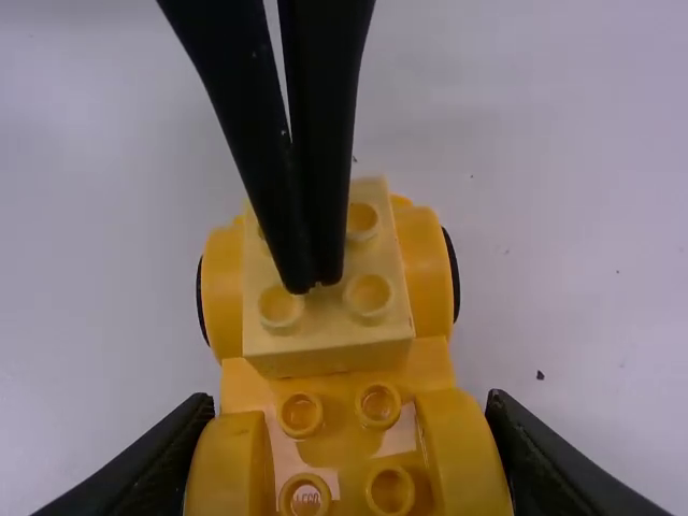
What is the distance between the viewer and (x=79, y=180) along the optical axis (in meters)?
0.150

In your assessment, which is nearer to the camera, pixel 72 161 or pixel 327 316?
pixel 327 316

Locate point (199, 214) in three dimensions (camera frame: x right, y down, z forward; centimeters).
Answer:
(-4.9, -1.6, 14.0)

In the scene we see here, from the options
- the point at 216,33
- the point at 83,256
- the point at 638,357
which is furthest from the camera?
the point at 83,256

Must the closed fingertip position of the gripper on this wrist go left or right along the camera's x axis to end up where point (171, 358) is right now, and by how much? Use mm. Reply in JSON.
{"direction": "left", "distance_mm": 49}

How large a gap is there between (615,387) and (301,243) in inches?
3.70

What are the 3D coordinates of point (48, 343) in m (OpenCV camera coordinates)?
(-0.085, 0.023, 0.120)

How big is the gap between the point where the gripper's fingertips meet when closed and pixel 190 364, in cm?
4.8

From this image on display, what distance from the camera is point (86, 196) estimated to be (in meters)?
0.147

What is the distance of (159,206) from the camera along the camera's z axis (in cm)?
14.3

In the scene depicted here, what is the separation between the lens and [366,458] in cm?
7.8

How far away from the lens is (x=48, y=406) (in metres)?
0.111

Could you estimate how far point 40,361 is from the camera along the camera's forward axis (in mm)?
117

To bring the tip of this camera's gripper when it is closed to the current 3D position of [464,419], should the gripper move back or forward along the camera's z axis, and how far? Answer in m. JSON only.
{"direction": "back", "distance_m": 0.019}

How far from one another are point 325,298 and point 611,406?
3.24 inches

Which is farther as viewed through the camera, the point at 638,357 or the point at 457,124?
the point at 457,124

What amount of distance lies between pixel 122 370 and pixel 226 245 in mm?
54

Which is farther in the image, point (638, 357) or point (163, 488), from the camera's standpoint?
point (638, 357)

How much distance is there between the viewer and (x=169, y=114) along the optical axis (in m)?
0.165

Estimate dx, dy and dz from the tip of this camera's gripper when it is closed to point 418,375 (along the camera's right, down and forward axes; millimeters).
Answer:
(14, -12, -9)

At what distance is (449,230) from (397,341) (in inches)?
2.71

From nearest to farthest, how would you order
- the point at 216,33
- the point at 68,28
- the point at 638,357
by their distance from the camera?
the point at 216,33 → the point at 638,357 → the point at 68,28

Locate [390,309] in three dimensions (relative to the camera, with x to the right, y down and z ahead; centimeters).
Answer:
(0.8, 0.8, 7.3)

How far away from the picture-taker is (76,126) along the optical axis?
0.540 ft

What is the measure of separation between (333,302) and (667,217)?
0.394ft

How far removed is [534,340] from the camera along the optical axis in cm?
11.4

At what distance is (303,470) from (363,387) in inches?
0.75
